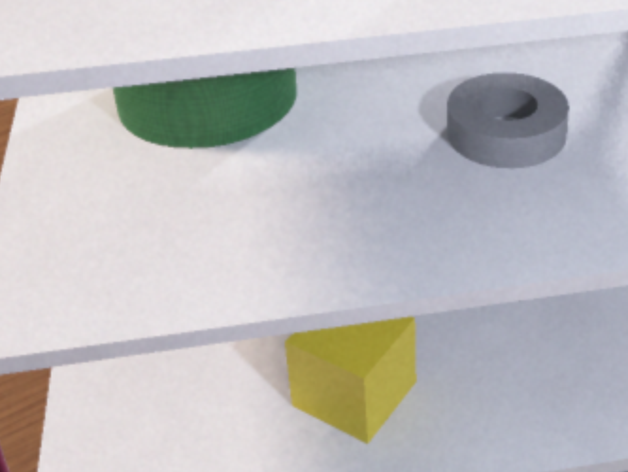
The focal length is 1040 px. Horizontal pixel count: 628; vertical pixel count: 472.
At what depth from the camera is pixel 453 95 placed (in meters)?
0.553

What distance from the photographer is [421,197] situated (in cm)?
51.8

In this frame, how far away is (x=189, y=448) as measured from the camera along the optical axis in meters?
0.583

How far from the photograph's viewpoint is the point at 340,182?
0.532m
